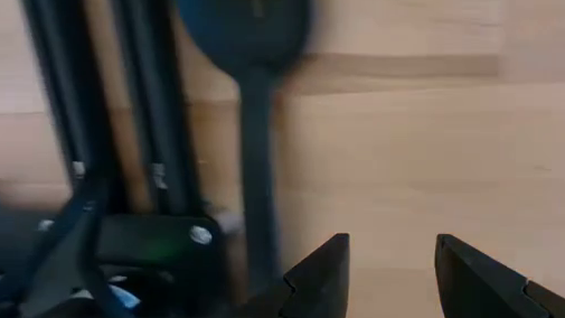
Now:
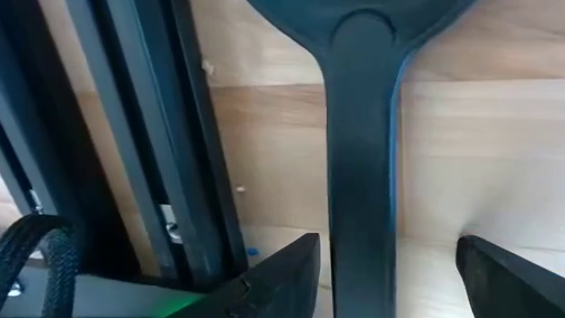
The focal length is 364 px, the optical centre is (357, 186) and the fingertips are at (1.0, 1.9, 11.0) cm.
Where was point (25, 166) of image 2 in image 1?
[83, 147]
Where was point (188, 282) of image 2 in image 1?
[166, 212]
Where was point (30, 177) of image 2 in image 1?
[82, 155]
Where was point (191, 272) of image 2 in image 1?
[170, 206]
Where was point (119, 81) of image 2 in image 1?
[143, 104]
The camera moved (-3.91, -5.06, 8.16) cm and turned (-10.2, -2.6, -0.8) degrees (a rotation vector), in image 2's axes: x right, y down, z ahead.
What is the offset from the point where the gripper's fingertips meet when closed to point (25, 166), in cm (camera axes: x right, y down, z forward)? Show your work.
Match in image 1: (83, 147)
Lens distortion: small
Corrected for the turn = (83, 147) rotated by (10.2, 2.6, 0.8) degrees = (100, 78)
Shift in y = 78 - 166 = -88 px
Pixels from centre = 78 - 186 = -108 px
Depth = (focal length × move down - pixels from centre × move ahead) / shift = (364 × (-5.06) - (-108) × 8.16) / (-88) = (-1841.84 - (-881.28)) / (-88) = -960.56 / (-88) = 10.9 cm
Right of the camera ≈ -10.1 cm
Down from the camera ≈ -0.6 cm
From the fingertips = (right, down, depth) - fingertips = (-10.1, -0.6, 10.9) - (1.0, 1.9, 11.0) = (-11.1, -2.5, -0.1) cm
Between the fingers? no
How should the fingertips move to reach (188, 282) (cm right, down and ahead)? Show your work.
Match in image 1: (166, 212)
Lens distortion: small
Corrected for the turn = (166, 212) rotated by (10.2, 2.6, 0.8) degrees = (186, 145)
Shift in y = 145 - 282 = -137 px
Pixels from centre = 145 - 186 = -41 px
Depth = (focal length × move down - pixels from centre × move ahead) / shift = (364 × (-5.06) - (-41) × 8.16) / (-137) = (-1841.84 - (-334.56)) / (-137) = -1507.28 / (-137) = 11.0 cm
Right of the camera = (x - centre x) × depth / focal length = (188 - 357) × 11.0 / 364 = -5.1 cm
Down from the camera = (y - centre y) × depth / focal length = (282 - 186) × 11.0 / 364 = 2.9 cm
From the fingertips = (right, down, depth) - fingertips = (-5.1, 2.9, 11.0) - (1.0, 1.9, 11.0) = (-6.1, 1.0, 0.0) cm
Between the fingers? no
